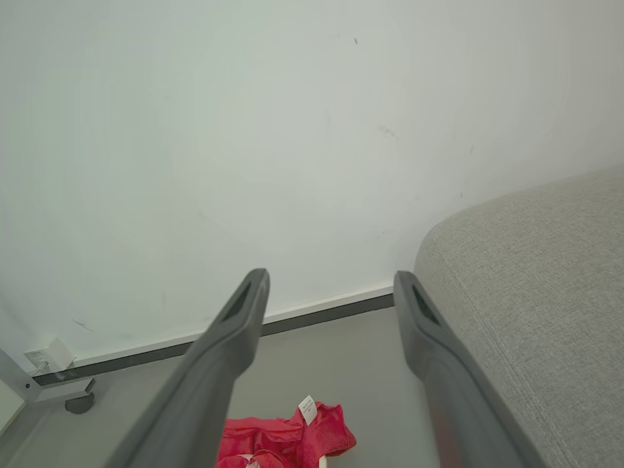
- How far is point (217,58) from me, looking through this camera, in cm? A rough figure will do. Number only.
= 59
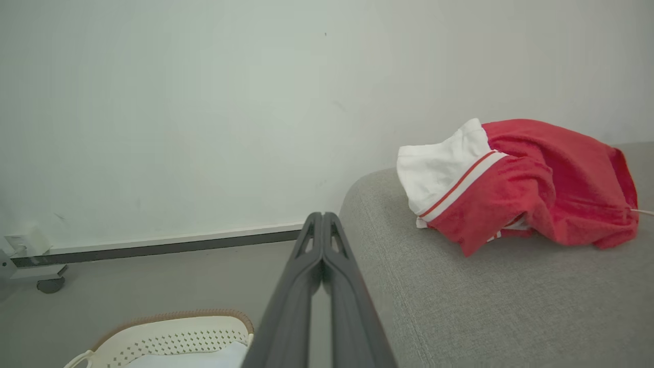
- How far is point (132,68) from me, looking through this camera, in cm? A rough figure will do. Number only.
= 58
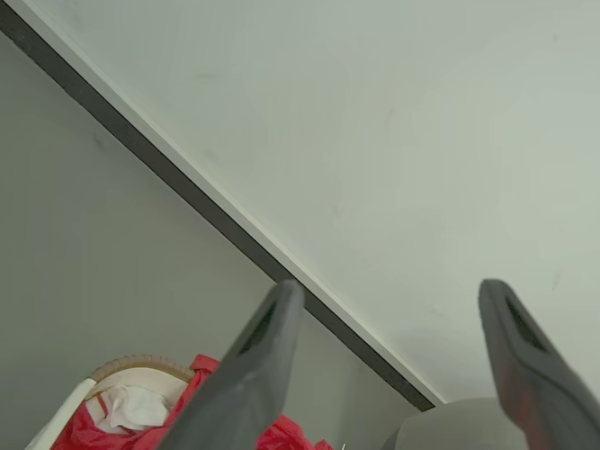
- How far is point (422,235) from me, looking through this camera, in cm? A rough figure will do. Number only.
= 74
